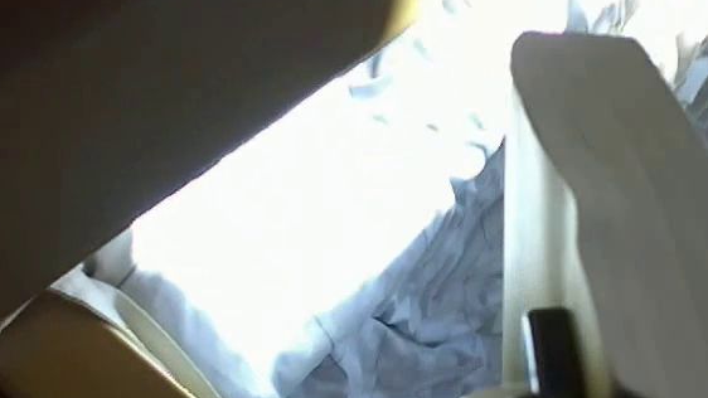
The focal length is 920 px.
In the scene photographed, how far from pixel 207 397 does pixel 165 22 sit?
0.273 m

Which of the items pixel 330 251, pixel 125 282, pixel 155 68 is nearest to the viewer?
pixel 155 68

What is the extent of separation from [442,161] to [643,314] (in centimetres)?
77.5

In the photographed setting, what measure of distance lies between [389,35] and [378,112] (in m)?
0.360

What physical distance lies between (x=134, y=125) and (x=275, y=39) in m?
0.075

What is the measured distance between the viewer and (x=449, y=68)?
0.862 metres

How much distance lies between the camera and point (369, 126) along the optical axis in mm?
863

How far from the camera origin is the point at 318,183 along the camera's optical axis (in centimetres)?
82.2

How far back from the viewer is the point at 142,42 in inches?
15.12

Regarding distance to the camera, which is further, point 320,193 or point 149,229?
point 320,193

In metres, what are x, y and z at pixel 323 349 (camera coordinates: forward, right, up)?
(0.831, -0.027, -0.135)

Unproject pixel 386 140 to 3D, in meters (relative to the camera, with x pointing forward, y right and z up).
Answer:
(0.874, 0.032, 0.054)

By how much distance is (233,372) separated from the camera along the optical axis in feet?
2.199

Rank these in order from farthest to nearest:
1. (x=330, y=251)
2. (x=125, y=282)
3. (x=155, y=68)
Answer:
(x=330, y=251), (x=125, y=282), (x=155, y=68)

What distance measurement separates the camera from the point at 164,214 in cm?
64.3

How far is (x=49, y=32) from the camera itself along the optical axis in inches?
14.16

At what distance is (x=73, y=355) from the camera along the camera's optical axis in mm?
537

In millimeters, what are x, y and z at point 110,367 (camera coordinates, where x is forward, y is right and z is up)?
(539, -135, -96)

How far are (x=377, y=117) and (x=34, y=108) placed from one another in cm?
52.0

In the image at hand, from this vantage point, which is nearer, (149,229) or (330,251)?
(149,229)

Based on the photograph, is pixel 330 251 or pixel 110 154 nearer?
pixel 110 154

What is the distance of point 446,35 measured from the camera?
83.1cm

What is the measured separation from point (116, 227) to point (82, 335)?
0.130 m
